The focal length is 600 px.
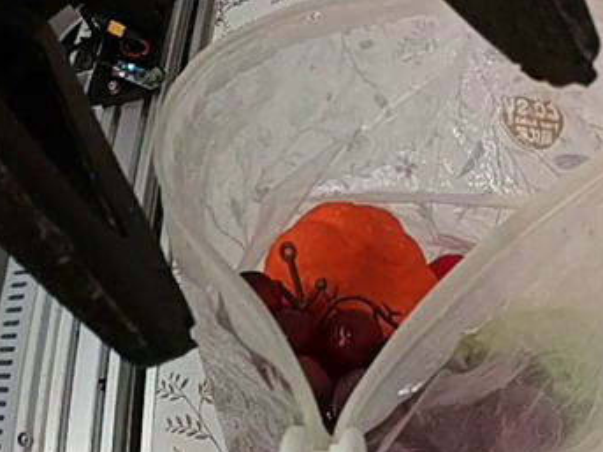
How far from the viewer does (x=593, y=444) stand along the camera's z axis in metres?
0.284

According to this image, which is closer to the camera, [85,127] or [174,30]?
[85,127]

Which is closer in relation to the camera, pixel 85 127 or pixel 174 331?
pixel 174 331

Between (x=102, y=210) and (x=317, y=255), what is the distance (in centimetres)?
17.2

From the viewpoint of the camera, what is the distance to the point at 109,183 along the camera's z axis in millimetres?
85

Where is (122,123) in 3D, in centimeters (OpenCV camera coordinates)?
(-15.9, -8.9, 50.9)

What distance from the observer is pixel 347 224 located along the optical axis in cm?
25.4

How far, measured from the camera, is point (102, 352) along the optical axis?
40.5 cm

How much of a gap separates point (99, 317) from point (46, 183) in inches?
0.66

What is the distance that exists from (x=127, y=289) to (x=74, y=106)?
0.041 m

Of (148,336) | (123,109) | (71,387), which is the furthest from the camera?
(123,109)

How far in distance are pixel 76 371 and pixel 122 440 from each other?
0.065 m

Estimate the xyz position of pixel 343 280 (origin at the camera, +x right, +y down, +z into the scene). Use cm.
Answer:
(1.7, 2.2, 24.1)

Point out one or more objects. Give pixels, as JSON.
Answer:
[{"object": "bag", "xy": [538, 226]}]

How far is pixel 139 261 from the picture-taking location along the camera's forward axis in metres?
0.075

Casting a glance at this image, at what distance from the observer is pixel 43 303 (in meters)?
0.437

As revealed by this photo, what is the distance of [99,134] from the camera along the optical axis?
0.094m

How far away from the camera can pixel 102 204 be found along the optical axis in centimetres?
8.0
